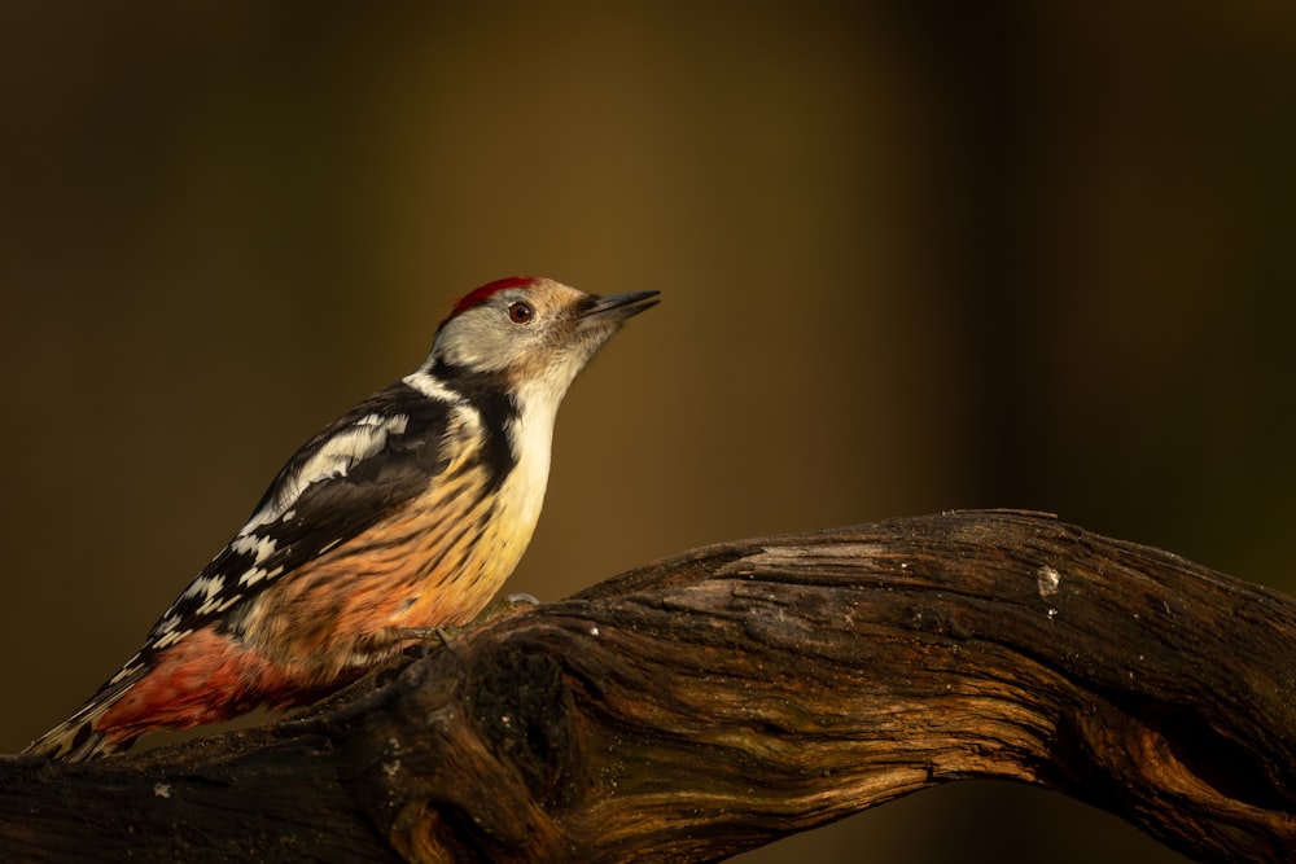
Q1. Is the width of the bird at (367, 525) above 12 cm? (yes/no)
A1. No.

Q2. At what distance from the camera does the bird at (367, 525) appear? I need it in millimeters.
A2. Roughly 486 mm from the viewpoint.

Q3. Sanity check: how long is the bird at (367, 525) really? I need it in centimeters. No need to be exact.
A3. It's 19 cm long.

